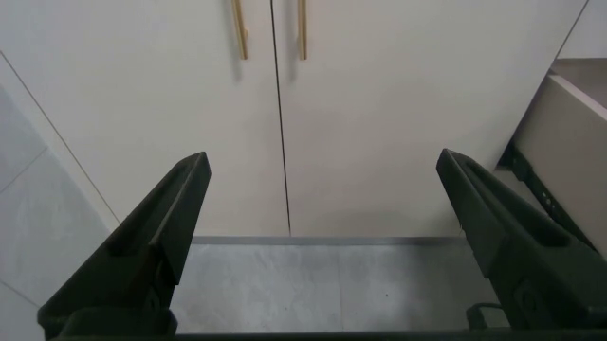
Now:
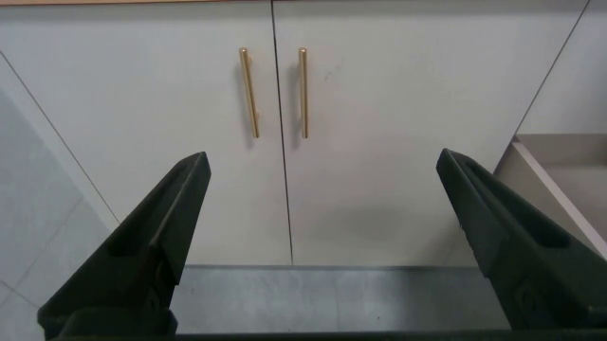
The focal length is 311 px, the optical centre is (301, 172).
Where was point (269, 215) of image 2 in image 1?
[263, 171]
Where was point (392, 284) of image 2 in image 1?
[400, 260]
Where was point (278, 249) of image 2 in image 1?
[274, 216]
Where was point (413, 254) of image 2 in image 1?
[426, 222]
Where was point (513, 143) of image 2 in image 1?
[550, 76]
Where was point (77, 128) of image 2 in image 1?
[33, 53]
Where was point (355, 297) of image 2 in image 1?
[360, 274]
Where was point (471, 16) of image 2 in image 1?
out of view
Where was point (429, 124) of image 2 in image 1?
[450, 46]
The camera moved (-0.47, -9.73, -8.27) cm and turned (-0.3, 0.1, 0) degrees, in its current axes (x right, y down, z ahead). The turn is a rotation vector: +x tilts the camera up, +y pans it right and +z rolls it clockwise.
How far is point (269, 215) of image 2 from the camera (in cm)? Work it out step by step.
Match in image 1: (263, 171)
Lens distortion: small
With the camera's turn undone = (263, 171) rotated by (0.3, -0.1, 0) degrees = (262, 169)
Shift in y = 169 - 215 = -46 px
Pixels from centre = 169 - 172 = -3 px
Depth = (focal length * move down - pixels from centre * move ahead) / shift = (311 * (-9.73) - (-3) * (-8.27)) / (-46) = (-3026.03 - 24.81) / (-46) = -3050.84 / (-46) = 66.3 cm
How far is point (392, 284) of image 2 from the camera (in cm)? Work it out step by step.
Match in image 1: (400, 260)
Lens distortion: small
With the camera's turn undone = (400, 260) rotated by (0.3, -0.1, 0) degrees = (399, 258)
Shift in y = 258 - 284 = -26 px
Pixels from centre = 258 - 172 = 86 px
Depth = (focal length * move down - pixels from centre * move ahead) / shift = (311 * (-9.73) - 86 * (-8.27)) / (-26) = (-3026.03 - (-711.22)) / (-26) = -2314.81 / (-26) = 89.0 cm
